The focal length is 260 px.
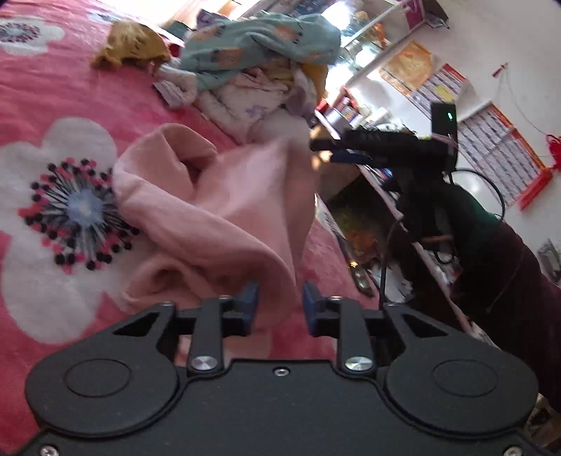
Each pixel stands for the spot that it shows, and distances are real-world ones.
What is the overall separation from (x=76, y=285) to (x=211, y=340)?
0.15m

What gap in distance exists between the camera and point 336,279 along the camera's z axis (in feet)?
1.54

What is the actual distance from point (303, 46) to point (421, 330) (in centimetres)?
64.3

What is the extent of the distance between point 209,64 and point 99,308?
51.3 cm

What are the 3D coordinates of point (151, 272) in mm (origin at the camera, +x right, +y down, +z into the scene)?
(-99, 35, 179)

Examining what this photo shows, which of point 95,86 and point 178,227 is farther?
point 95,86

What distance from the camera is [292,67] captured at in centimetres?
55.9

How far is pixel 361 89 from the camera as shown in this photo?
173.3 centimetres

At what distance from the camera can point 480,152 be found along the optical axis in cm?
128.8

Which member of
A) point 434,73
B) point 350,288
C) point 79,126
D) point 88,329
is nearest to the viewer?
point 88,329

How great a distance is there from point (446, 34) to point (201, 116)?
2.11m

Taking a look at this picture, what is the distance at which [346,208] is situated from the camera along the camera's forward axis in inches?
53.95

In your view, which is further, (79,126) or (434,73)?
(434,73)

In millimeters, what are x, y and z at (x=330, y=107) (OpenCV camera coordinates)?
(336, -824, 1667)

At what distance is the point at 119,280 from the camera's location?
0.18 metres

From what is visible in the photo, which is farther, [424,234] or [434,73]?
[434,73]

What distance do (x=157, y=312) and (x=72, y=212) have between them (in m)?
0.16

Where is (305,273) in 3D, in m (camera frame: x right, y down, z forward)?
(0.036, 0.073, 0.402)

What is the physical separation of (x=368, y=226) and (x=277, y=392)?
1373 millimetres

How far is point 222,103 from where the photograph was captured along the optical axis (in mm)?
512

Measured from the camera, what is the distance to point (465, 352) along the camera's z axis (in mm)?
56

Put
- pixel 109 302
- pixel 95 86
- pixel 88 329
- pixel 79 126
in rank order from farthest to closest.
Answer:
pixel 95 86
pixel 79 126
pixel 109 302
pixel 88 329

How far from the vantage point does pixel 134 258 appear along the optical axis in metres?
0.20
